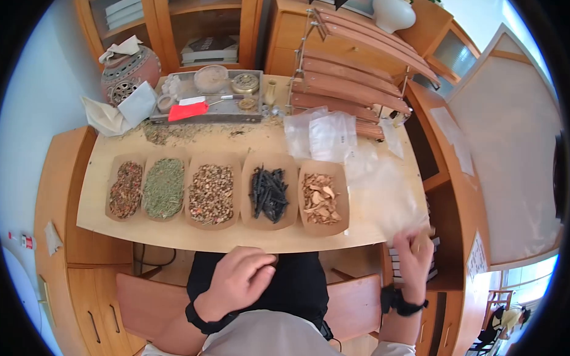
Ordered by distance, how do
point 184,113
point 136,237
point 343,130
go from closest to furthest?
point 136,237 < point 184,113 < point 343,130

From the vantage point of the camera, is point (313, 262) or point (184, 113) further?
point (313, 262)

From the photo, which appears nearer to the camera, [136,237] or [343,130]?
[136,237]

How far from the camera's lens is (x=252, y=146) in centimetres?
45.5

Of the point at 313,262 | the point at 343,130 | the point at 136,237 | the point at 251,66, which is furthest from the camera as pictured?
the point at 251,66

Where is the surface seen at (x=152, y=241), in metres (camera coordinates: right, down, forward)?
(-0.286, 0.138, 0.317)

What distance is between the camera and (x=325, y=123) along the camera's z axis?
1.444ft

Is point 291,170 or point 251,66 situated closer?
point 291,170

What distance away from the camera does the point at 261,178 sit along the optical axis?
16.18 inches

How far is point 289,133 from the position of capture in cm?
44.7

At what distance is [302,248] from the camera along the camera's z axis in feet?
1.273

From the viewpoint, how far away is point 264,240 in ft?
1.204

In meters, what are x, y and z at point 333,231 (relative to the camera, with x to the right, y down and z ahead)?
(0.105, 0.116, 0.389)

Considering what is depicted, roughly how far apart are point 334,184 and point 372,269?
1.028 m

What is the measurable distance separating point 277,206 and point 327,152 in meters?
0.177

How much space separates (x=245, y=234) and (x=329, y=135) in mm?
302

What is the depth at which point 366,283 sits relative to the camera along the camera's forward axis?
25.13 inches

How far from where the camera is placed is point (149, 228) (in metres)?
0.321

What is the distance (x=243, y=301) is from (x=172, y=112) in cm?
43.3

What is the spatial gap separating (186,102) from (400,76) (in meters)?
0.664

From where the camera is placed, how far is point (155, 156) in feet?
1.241

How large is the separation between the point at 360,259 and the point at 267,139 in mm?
1162

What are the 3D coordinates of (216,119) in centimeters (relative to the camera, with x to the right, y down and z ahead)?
(-17.3, -15.0, 44.1)
